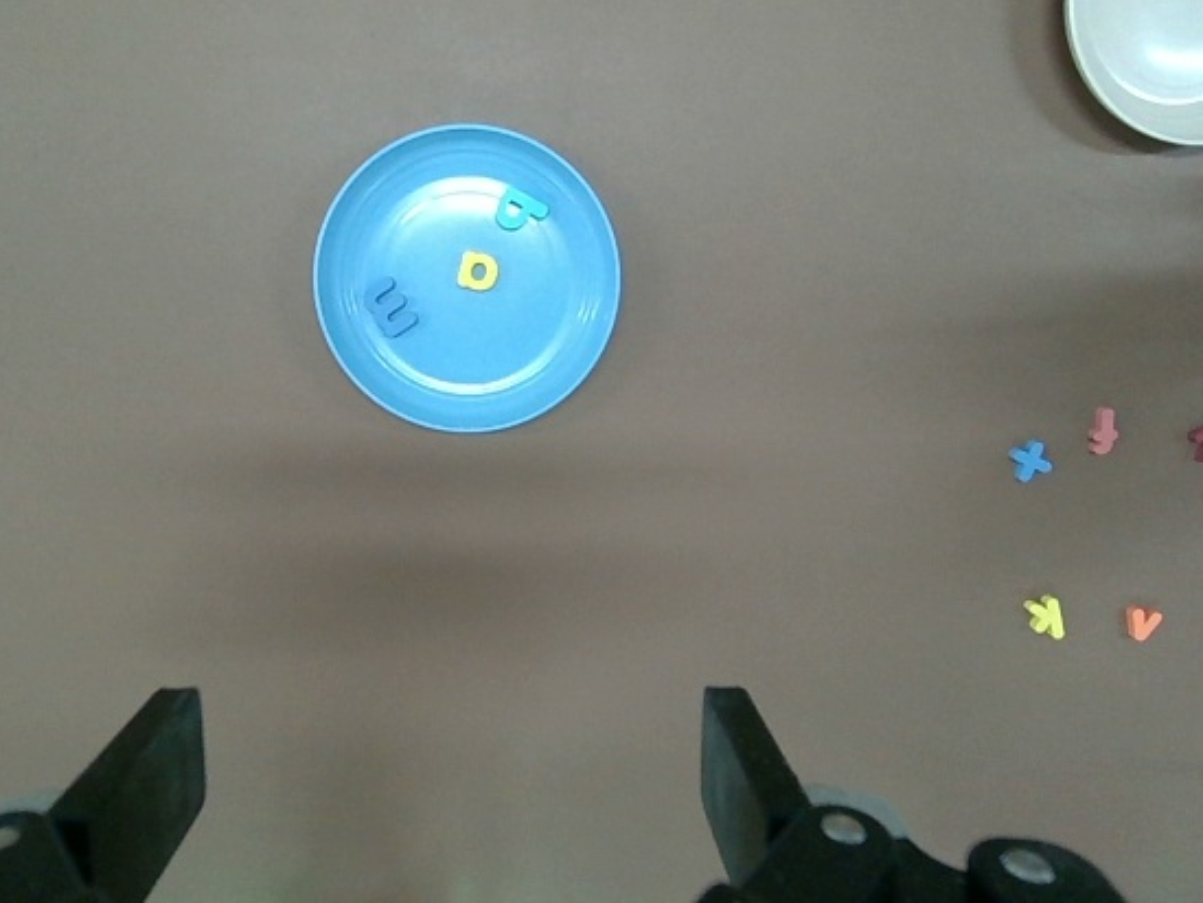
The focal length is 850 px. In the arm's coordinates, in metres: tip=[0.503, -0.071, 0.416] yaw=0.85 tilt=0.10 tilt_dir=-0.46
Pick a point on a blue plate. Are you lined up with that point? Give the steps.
Blue plate: pixel (459, 364)
Spot straight below the gripper: (476, 364)
Gap right in the picture ≈ -0.011 m
Gap up in the picture ≈ -0.001 m
Picture right, in the arm's axes = (cos(yaw), sin(yaw)) = (cos(0.85), sin(0.85)) = (0.660, 0.751)
Picture up, in the arm's axes = (-sin(yaw), cos(yaw)) = (-0.751, 0.660)
Move = gap right × picture right + gap up × picture up = -0.011 × (0.660, 0.751) + (-0.001) × (-0.751, 0.660) = (-0.007, -0.009) m
Target = tip + move = (0.503, -0.071) + (-0.007, -0.009) = (0.496, -0.080) m
Distance to move = √((-0.007)² + (-0.009)²) = 0.011 m
Lined up (within 0.02 m)? 0.011 < 0.02, so yes
